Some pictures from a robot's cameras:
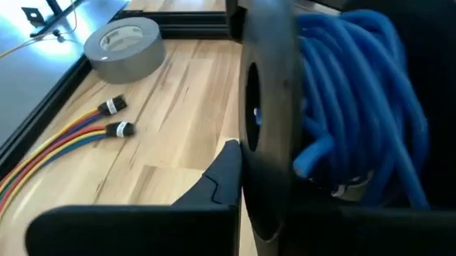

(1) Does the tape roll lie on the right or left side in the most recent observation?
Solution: left
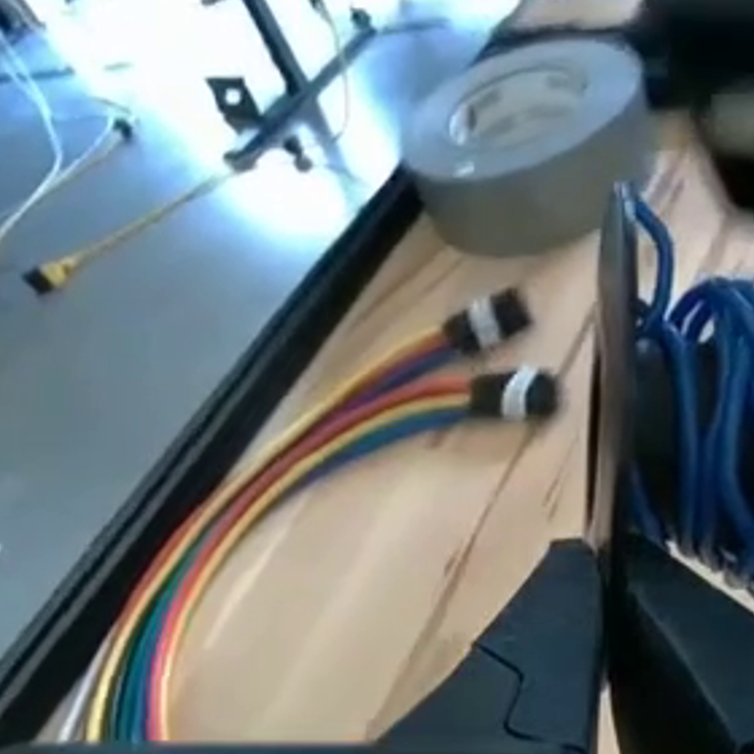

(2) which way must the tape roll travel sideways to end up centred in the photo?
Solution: left
